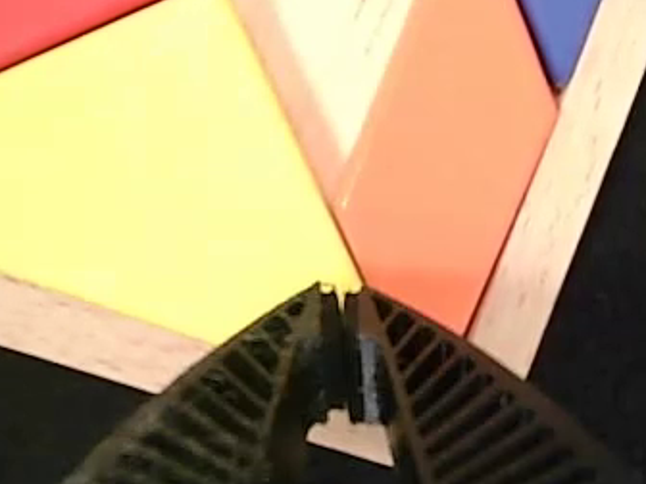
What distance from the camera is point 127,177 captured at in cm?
13.3

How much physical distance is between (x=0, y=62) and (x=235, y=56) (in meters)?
0.033

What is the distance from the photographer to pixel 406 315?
12.0 cm

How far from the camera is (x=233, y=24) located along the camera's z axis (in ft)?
0.418

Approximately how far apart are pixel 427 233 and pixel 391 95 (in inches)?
0.85

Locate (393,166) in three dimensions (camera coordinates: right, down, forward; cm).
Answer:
(1.0, -1.1, 12.9)

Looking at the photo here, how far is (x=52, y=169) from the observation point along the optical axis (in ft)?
0.435

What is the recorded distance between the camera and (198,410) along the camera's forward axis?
103 mm

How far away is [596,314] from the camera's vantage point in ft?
0.452

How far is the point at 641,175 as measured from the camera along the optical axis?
0.438 feet

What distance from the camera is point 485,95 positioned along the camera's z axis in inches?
4.98

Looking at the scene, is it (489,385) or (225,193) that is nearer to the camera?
(489,385)

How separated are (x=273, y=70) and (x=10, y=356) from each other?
6.0 centimetres

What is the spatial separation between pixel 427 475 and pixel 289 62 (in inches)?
2.60

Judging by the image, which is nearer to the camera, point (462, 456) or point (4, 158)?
point (462, 456)

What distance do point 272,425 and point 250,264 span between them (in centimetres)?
3.8

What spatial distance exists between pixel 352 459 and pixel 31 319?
0.055 meters

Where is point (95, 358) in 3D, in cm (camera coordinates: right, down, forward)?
(-3.4, 1.8, 13.9)

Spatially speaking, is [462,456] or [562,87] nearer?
[462,456]

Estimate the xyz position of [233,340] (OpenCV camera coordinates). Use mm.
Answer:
(-11, 13, 116)

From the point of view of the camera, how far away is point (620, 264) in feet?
0.447
